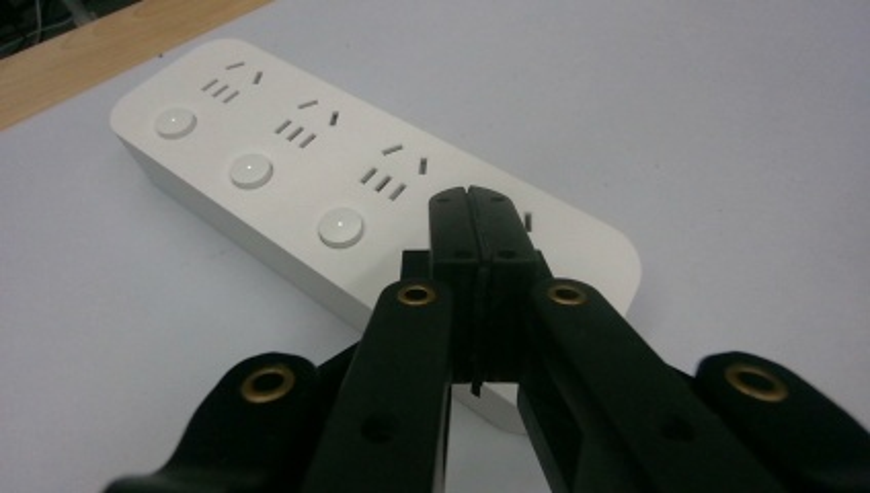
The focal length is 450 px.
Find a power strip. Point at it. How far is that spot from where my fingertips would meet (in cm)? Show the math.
Where the fingertips would meet: at (454, 227), depth ≈ 10.8 cm
Power strip: at (302, 169), depth ≈ 16.0 cm
Forward = object depth - fingertip depth = 16.0 - 10.8 = 5.2 cm
Right of the fingertips ≈ -5.2 cm
Down from the fingertips ≈ -2.3 cm
Distance = √(forward² + right² + down²) = √(5.2² + (-5.2)² + (-2.3)²) = 7.7 cm
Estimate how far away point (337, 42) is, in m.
0.246
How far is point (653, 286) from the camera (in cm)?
16.7
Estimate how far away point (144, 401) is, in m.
0.150
